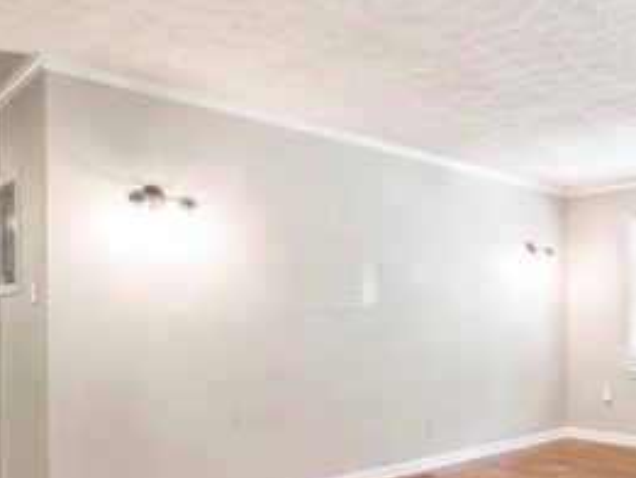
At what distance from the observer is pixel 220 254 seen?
456 cm

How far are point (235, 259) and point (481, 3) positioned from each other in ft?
7.76

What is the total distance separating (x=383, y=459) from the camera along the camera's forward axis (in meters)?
5.11

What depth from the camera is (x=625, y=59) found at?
333 centimetres

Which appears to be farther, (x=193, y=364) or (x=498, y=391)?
(x=498, y=391)

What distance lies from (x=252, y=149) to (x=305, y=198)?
1.59ft

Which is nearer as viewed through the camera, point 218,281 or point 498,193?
point 218,281

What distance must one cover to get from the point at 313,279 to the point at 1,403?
1996 mm

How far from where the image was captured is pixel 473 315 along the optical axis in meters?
5.83

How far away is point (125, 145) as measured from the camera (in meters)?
4.32

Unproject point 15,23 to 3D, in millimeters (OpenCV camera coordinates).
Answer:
(-1283, -947, 3658)

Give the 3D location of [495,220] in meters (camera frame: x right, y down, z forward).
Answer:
(1.65, -0.18, 6.08)

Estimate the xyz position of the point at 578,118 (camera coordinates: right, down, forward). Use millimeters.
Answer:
(1747, -825, 4350)

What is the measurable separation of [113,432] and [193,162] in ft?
5.42

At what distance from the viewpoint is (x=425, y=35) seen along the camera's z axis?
331cm

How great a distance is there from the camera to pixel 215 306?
4.51m

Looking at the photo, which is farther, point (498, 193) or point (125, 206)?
point (498, 193)

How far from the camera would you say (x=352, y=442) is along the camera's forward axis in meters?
4.97

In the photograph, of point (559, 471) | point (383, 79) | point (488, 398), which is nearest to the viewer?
point (383, 79)

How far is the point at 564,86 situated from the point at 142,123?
245 centimetres

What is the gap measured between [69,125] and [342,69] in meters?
1.48

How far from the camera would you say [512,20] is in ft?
10.0

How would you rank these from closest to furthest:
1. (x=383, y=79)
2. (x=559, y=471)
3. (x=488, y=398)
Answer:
(x=383, y=79), (x=559, y=471), (x=488, y=398)
